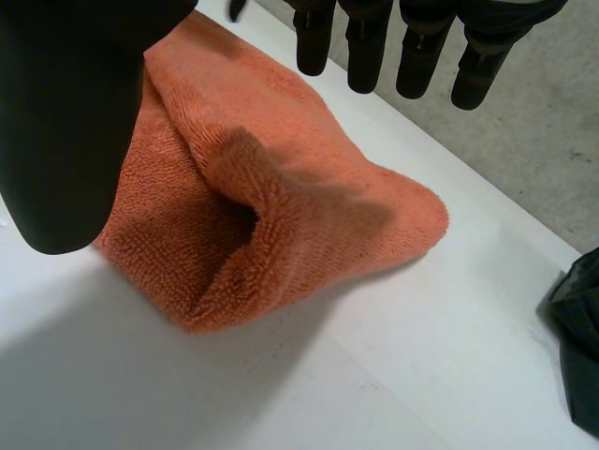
Of the surface at (531, 153) and the surface at (38, 367), the shallower in depth is the surface at (38, 367).
The image puts the surface at (463, 182) at a depth of 52.2 cm.
Comparing how far the surface at (518, 97) and the surface at (392, 367) are from the camera, the nearer is the surface at (392, 367).
Taking depth into account, the surface at (341, 95) and the surface at (463, 182) are 21.3 cm apart.
In camera coordinates, the surface at (594, 156) has a depth of 54.3 cm.
The surface at (518, 97) and the surface at (392, 367) sit about 54.6 cm from each other.
The actual distance between the surface at (38, 367) and the surface at (531, 153) is close to 66.7 cm.
Judging by eye, the surface at (341, 95) is 52.0 cm from the camera.
